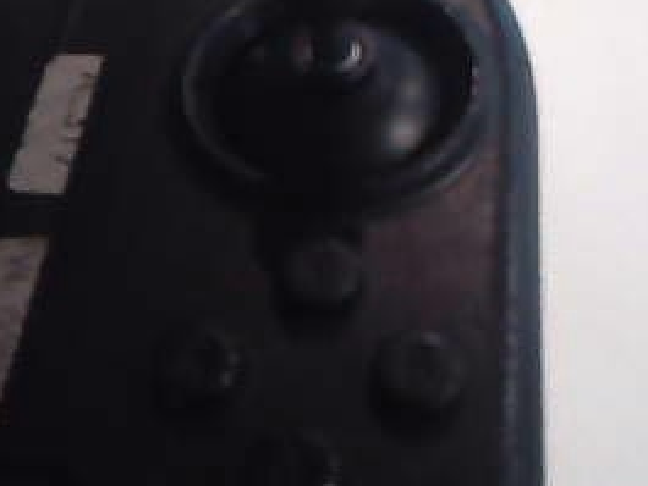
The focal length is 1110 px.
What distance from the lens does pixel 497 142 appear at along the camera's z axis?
0.340 ft

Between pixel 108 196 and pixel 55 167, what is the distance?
0.017 m

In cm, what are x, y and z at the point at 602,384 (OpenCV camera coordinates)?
(3.5, 1.8, 13.8)

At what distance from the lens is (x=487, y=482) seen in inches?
3.39

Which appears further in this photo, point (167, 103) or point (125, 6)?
point (125, 6)

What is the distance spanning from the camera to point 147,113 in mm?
110

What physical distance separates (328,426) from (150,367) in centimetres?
1.6

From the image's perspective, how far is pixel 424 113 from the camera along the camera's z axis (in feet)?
0.346

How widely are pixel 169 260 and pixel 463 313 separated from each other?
2.7cm

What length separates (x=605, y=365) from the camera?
0.140 metres

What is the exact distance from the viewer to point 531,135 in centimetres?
10.8

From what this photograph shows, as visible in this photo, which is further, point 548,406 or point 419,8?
point 548,406

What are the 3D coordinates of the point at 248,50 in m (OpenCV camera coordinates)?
(-0.007, -0.019, 0.109)

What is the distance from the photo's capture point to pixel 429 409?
0.089m

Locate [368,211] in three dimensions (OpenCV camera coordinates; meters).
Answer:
(0.004, -0.003, 0.100)

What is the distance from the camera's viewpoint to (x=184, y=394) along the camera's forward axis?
9.1 cm

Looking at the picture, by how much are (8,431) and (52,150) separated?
0.116 ft

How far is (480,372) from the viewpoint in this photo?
0.299 ft

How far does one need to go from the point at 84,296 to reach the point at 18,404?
1.1 centimetres

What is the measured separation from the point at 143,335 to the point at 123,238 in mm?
10
